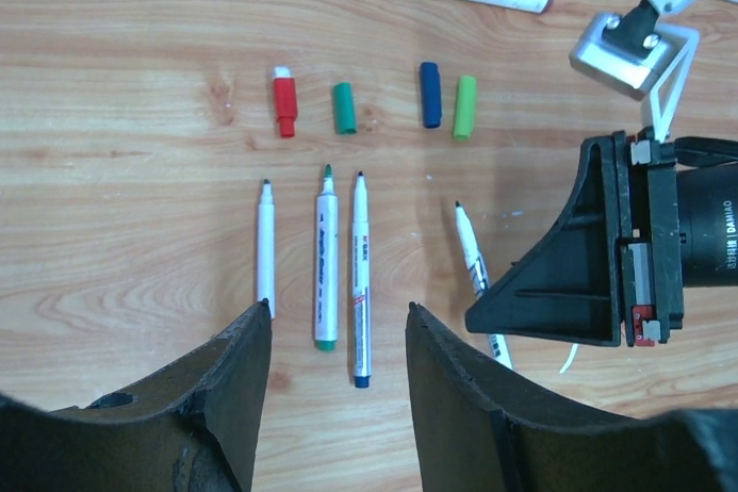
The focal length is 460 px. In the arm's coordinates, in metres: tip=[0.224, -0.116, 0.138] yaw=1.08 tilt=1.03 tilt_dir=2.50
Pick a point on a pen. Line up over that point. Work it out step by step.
Pen: pixel (362, 224)
Where the gripper would land: (284, 314)
Offset right in the picture ≈ 0.045 m
Offset up in the picture ≈ 0.055 m
Picture right, in the arm's axes = (cos(yaw), sin(yaw)) = (cos(1.08), sin(1.08)) = (0.471, 0.882)
Picture up, in the arm's axes = (-sin(yaw), cos(yaw)) = (-0.882, 0.471)
Move = offset right × picture right + offset up × picture up = 0.045 × (0.471, 0.882) + 0.055 × (-0.882, 0.471) = (-0.027, 0.066) m
Goal = tip + move = (0.224, -0.116) + (-0.027, 0.066) = (0.197, -0.050) m
Distance to move = √((-0.027)² + 0.066²) = 0.071 m
Lined up already (within 0.02 m)? 0.071 ≥ 0.02, so no
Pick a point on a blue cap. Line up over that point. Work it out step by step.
Blue cap: pixel (430, 84)
Where the gripper would land: (284, 314)
Offset right in the picture ≈ 0.090 m
Offset up in the picture ≈ 0.150 m
Picture right, in the arm's axes = (cos(yaw), sin(yaw)) = (cos(1.08), sin(1.08)) = (0.471, 0.882)
Picture up, in the arm's axes = (-sin(yaw), cos(yaw)) = (-0.882, 0.471)
Move = offset right × picture right + offset up × picture up = 0.090 × (0.471, 0.882) + 0.150 × (-0.882, 0.471) = (-0.090, 0.150) m
Goal = tip + move = (0.224, -0.116) + (-0.090, 0.150) = (0.134, 0.034) m
Distance to move = √((-0.090)² + 0.150²) = 0.175 m
Lined up already (within 0.02 m)? 0.175 ≥ 0.02, so no
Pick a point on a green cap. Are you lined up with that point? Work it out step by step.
Green cap: pixel (465, 101)
Where the gripper would land: (284, 314)
Offset right in the picture ≈ 0.116 m
Offset up in the picture ≈ 0.142 m
Picture right, in the arm's axes = (cos(yaw), sin(yaw)) = (cos(1.08), sin(1.08)) = (0.471, 0.882)
Picture up, in the arm's axes = (-sin(yaw), cos(yaw)) = (-0.882, 0.471)
Move = offset right × picture right + offset up × picture up = 0.116 × (0.471, 0.882) + 0.142 × (-0.882, 0.471) = (-0.071, 0.169) m
Goal = tip + move = (0.224, -0.116) + (-0.071, 0.169) = (0.153, 0.053) m
Distance to move = √((-0.071)² + 0.169²) = 0.183 m
Lined up (within 0.02 m)? 0.183 ≥ 0.02, so no
